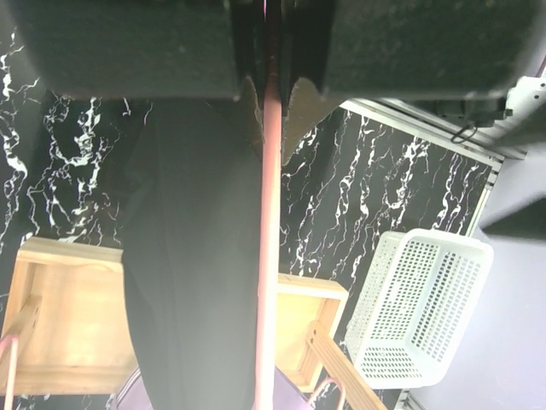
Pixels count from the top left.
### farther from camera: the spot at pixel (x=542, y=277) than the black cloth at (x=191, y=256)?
Yes.

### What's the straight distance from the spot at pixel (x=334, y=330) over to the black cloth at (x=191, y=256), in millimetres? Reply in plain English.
A string stretched from the spot at pixel (x=334, y=330) to the black cloth at (x=191, y=256) would measure 582 millimeters.

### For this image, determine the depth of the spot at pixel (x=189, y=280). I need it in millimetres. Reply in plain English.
Seen from the camera, the spot at pixel (x=189, y=280) lies at a depth of 187 millimeters.

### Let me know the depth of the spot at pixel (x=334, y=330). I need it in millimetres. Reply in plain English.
The z-distance from the camera to the spot at pixel (x=334, y=330) is 687 millimeters.

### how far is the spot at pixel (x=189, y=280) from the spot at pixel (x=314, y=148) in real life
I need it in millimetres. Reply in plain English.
Between the spot at pixel (x=314, y=148) and the spot at pixel (x=189, y=280), the distance is 479 millimeters.

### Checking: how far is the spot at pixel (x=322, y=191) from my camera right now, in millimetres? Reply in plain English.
The depth of the spot at pixel (x=322, y=191) is 655 millimeters.

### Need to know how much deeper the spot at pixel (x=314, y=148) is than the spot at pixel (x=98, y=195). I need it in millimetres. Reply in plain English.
Relative to the spot at pixel (x=98, y=195), the spot at pixel (x=314, y=148) is further back by 104 millimeters.

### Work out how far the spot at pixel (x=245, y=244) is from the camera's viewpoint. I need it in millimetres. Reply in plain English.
Along the camera's viewing axis, the spot at pixel (x=245, y=244) is 181 millimeters out.

